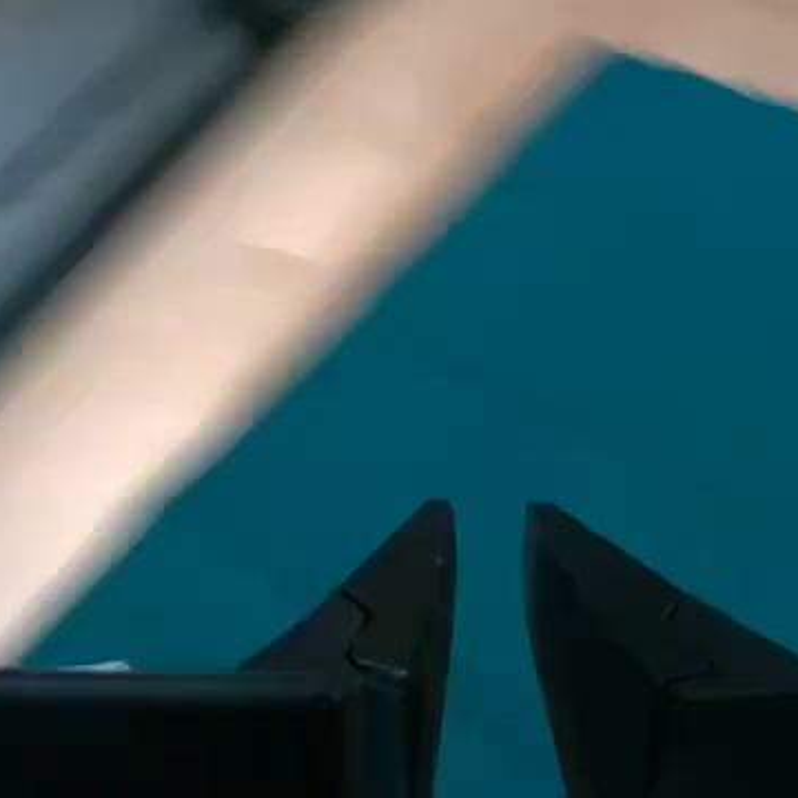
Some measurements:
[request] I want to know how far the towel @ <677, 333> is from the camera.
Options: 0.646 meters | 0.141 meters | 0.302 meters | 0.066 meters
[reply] 0.302 meters
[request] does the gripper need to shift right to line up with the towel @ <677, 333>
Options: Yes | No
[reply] Yes
